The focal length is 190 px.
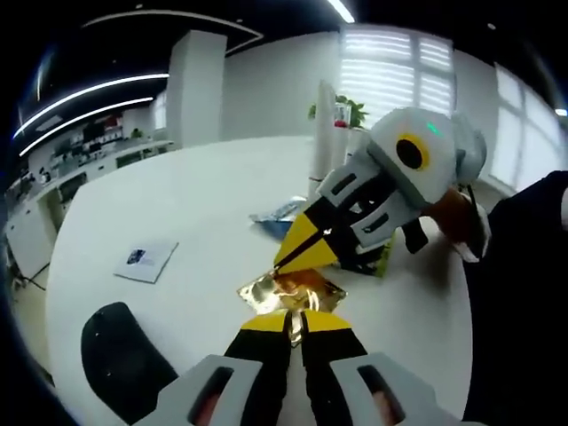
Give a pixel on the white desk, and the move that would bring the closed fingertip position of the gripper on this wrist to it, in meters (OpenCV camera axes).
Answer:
(204, 204), offset (-0.130, -0.080, 0.135)

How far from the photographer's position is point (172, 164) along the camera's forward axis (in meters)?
0.50

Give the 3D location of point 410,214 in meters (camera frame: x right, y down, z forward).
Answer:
(0.093, -0.008, 0.128)

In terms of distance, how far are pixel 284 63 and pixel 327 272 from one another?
3.23 m

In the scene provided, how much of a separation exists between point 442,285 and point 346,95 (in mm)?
2656

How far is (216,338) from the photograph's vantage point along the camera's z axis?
0.318 feet

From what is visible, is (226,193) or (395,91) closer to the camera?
(226,193)

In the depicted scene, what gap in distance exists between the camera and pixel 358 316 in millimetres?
119

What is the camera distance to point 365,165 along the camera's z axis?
0.14 m

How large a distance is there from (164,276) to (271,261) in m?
0.10

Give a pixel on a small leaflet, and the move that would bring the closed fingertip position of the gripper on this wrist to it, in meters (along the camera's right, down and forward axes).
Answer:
[147, 260], offset (-0.144, -0.014, 0.021)

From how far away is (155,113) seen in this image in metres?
3.42

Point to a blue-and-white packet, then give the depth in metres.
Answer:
[277, 213], 0.240 metres

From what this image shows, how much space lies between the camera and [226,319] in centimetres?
11.1

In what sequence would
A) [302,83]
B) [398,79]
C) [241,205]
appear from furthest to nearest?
[302,83], [398,79], [241,205]

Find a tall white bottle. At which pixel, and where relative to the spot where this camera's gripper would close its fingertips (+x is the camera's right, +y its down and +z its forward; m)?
[323, 134], offset (0.047, -0.182, 0.126)

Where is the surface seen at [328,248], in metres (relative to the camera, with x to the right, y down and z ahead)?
(0.028, 0.019, 0.145)

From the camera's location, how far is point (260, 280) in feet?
0.48

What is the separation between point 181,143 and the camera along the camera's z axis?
2094 millimetres

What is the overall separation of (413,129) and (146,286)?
240mm

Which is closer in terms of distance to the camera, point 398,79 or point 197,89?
point 398,79
